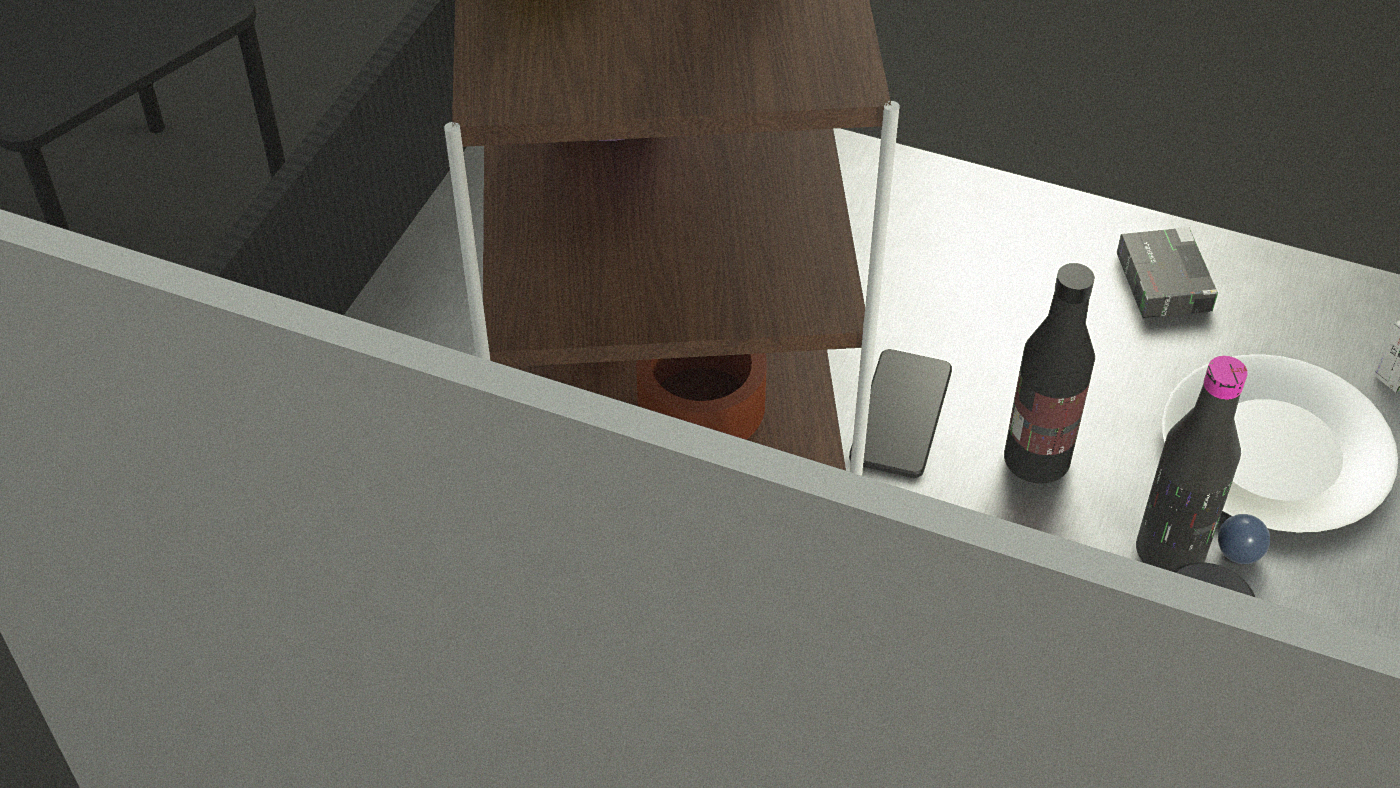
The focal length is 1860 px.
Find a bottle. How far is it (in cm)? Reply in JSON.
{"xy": [1194, 473], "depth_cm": 148.1}
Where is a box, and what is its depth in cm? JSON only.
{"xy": [1166, 272], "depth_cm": 178.4}
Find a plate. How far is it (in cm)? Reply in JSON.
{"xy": [1300, 445], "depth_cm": 167.3}
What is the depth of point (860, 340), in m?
1.231
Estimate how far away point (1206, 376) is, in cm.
143.4
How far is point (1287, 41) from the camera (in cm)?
345.2
